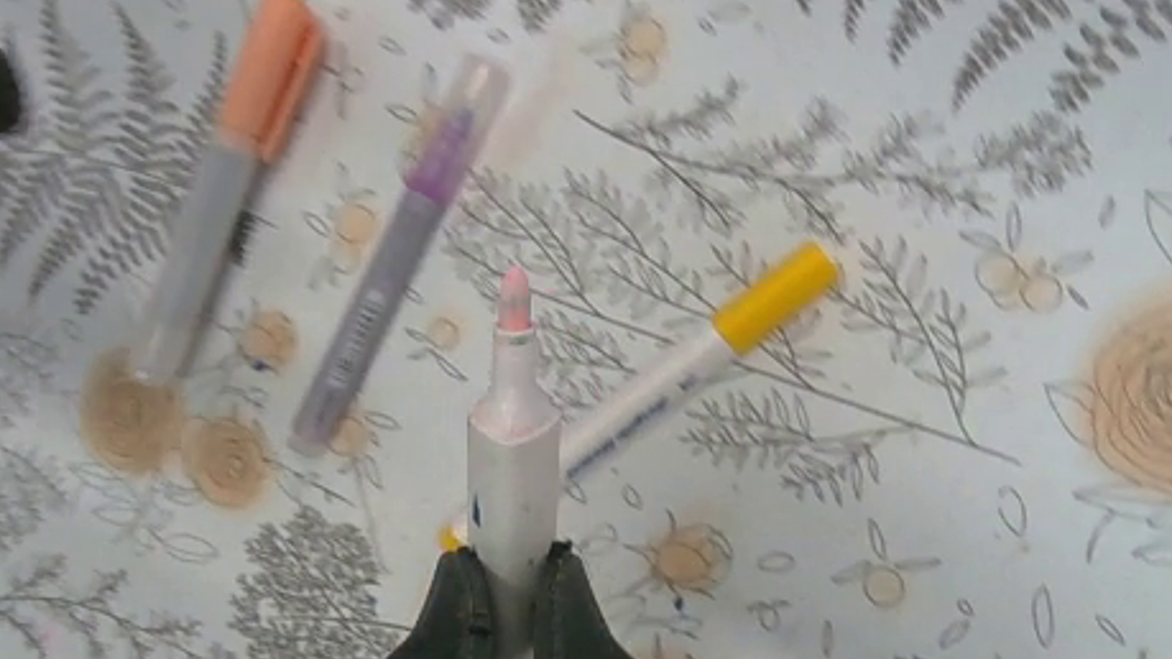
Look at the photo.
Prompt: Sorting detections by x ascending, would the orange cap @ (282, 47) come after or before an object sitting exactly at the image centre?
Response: before

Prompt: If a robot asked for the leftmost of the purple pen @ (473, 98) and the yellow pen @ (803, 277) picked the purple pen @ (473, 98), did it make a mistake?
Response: no

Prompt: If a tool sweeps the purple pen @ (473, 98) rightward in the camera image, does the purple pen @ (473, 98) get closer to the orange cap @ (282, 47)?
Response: no

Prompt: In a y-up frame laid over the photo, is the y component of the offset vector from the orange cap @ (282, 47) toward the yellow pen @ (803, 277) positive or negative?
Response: negative

